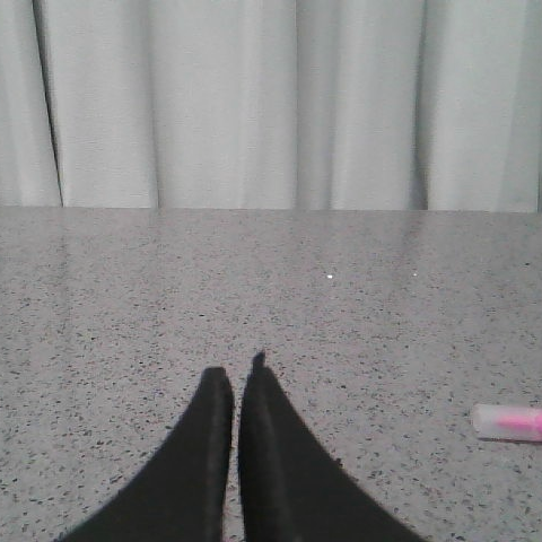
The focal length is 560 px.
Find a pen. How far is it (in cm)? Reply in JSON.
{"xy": [538, 425], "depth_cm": 26.1}
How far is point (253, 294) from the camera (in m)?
0.417
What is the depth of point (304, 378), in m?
0.310
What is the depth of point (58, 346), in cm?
34.2
